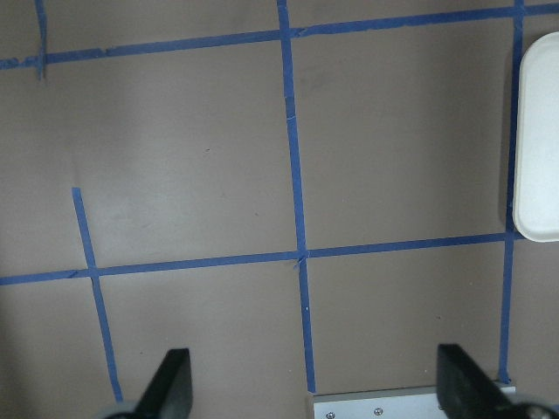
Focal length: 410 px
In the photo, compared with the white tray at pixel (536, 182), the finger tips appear lower.
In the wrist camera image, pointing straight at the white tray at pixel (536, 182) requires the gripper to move up.
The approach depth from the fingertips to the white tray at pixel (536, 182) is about 11.7 inches.
